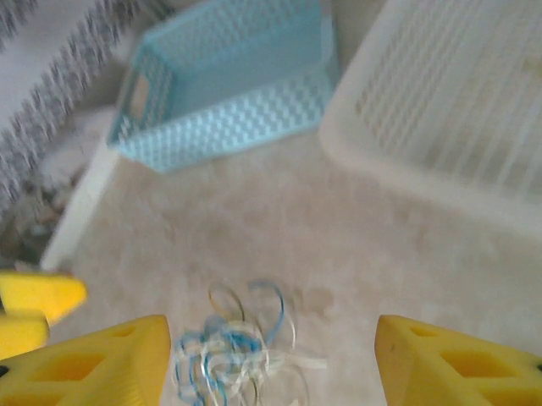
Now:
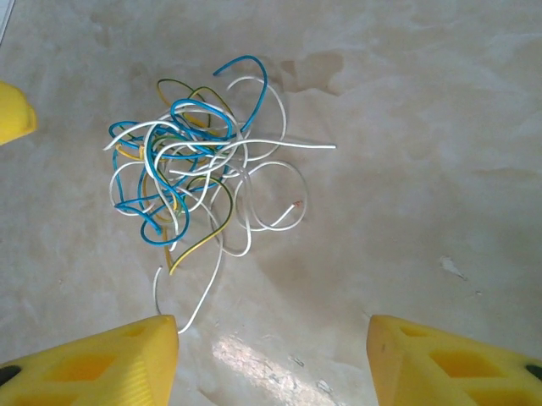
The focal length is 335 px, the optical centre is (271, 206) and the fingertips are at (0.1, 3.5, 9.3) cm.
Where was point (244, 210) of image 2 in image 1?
[264, 401]
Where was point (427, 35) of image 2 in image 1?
[386, 293]
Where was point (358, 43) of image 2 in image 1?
[343, 287]
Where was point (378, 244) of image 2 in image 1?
out of view
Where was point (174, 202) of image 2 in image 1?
[217, 392]
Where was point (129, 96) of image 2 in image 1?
[187, 286]
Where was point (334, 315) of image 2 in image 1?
out of view
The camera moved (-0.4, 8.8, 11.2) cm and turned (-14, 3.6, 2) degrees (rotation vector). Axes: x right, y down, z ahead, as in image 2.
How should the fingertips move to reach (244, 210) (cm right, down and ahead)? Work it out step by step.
Same point in image 1: (264, 401)
Lens distortion: small
Without the rotation = (264, 401) rotated by (14, -3.6, -2) degrees = (249, 304)
Disparity in y = 304 − 210 = 94 px
Pixels from centre = 304 − 206 = 98 px
Depth = (focal length × move down − pixels from centre × move ahead) / disparity = (335 × 8.8 − 98 × 11.2) / 94 = (2948 − 1097.6) / 94 = 1850.4 / 94 = 19.7 cm
Right of the camera = (x − centre x) × depth / focal length = (244 − 271) × 19.7 / 335 = -1.6 cm
Down from the camera = (y − centre y) × depth / focal length = (210 − 206) × 19.7 / 335 = 0.2 cm
Offset = (right, down, depth) − fingertips = (-1.6, 0.2, 19.7) − (0.1, 3.5, 9.3) = (-1.7, -3.3, 10.4) cm
Between the fingers? no
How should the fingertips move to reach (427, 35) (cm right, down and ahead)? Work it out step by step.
Same point in image 1: (386, 293)
Lens distortion: small
Without the rotation = (386, 293) rotated by (14, -3.6, -2) degrees = (361, 205)
Disparity in y = 205 − 35 = 170 px
Pixels from centre = 205 − 206 = -1 px
Depth = (focal length × move down − pixels from centre × move ahead) / disparity = (335 × 8.8 − (-1) × 11.2) / 170 = (2948 − (-11.2)) / 170 = 2959.2 / 170 = 17.4 cm
Right of the camera ≈ 8.2 cm
Down from the camera ≈ -9.0 cm
Offset = (right, down, depth) − fingertips = (8.2, -9.0, 17.4) − (0.1, 3.5, 9.3) = (8.1, -12.5, 8.1) cm
Between the fingers? no
